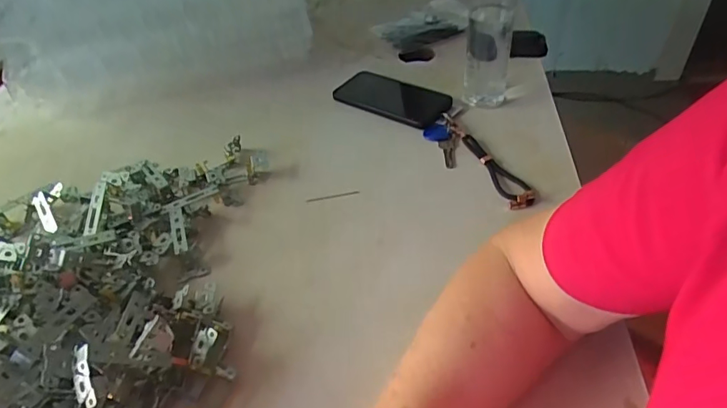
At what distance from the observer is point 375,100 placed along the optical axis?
0.696m

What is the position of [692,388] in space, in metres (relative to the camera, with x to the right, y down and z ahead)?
(0.162, 0.091, 0.240)

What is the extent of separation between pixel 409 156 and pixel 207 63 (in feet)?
1.194

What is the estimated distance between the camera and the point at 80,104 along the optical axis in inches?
27.96

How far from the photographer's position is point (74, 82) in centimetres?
67.9

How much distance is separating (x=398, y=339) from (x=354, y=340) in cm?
3.8

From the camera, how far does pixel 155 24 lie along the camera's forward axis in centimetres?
64.3

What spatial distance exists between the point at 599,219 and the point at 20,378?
43.2 centimetres

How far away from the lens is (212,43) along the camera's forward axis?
0.722 m

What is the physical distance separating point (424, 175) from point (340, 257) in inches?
6.30

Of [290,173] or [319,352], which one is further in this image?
[290,173]

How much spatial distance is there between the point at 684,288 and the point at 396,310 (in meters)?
0.239

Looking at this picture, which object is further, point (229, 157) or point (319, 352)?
point (229, 157)

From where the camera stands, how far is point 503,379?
0.356 meters

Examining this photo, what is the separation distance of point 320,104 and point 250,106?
0.139 m

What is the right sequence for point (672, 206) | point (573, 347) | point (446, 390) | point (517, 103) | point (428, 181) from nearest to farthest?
point (672, 206)
point (446, 390)
point (573, 347)
point (428, 181)
point (517, 103)

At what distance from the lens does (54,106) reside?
714 mm

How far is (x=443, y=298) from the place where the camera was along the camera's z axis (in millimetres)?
379

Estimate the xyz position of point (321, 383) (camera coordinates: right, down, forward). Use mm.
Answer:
(-35, 151, 409)

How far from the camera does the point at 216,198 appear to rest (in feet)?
1.888

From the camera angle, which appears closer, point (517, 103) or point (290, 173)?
point (290, 173)

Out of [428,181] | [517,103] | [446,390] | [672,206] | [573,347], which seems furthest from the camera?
[517,103]

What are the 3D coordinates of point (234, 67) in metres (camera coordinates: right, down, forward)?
(-0.205, -0.217, 0.776)
